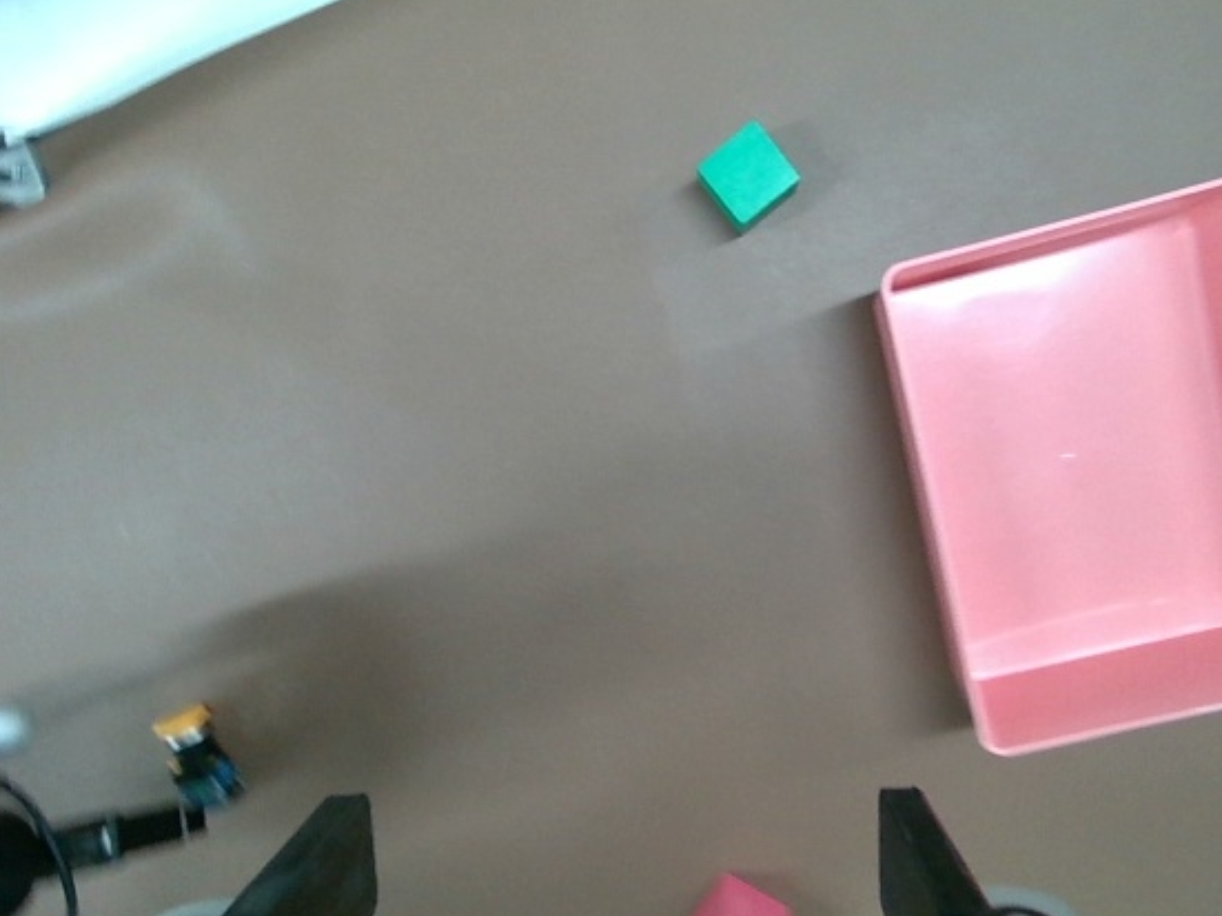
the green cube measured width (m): 0.05
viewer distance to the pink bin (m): 0.61
